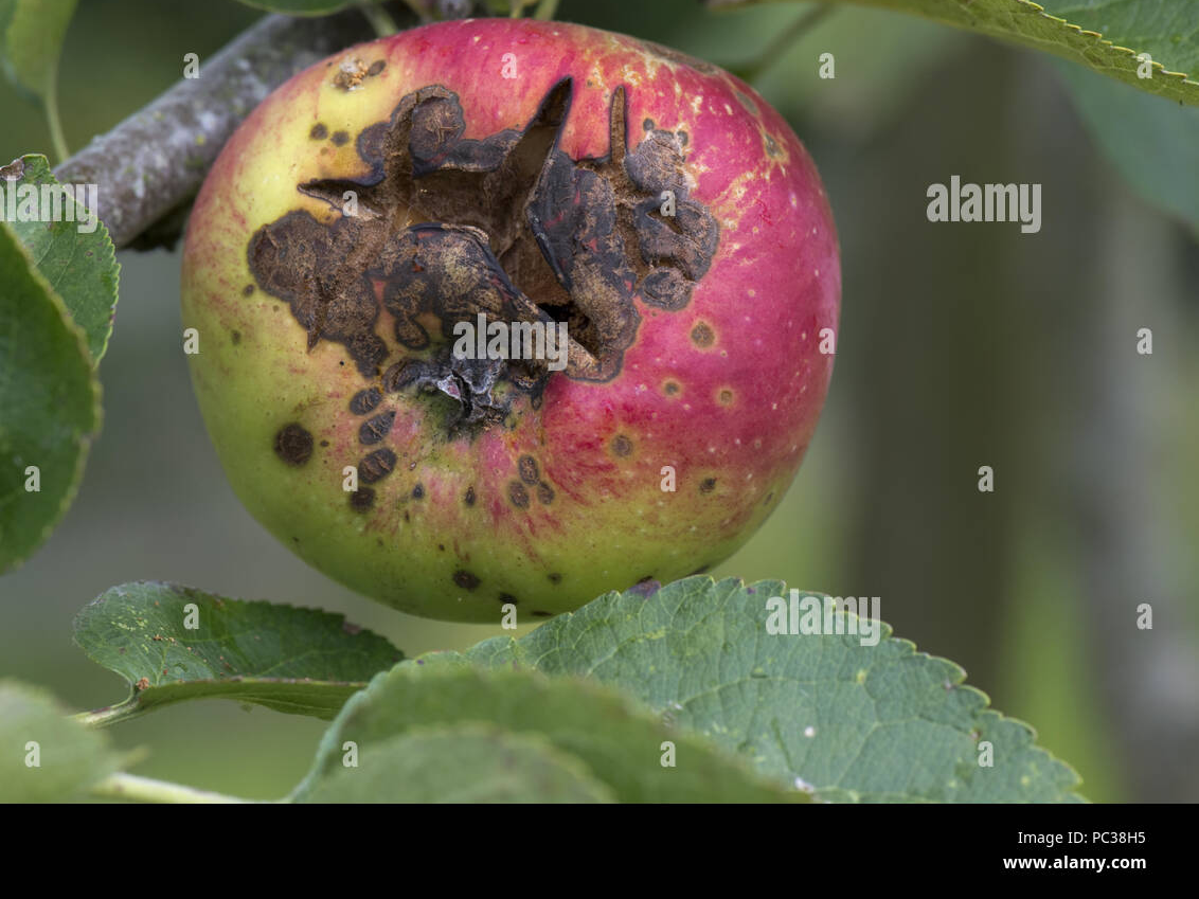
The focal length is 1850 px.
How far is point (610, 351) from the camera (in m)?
0.204
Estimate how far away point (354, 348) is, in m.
0.212
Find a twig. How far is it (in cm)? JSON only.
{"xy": [198, 120], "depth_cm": 24.8}
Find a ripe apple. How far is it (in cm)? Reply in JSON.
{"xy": [473, 293], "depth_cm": 20.7}
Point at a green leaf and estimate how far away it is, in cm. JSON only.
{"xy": [793, 691], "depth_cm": 18.9}
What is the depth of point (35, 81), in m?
0.277
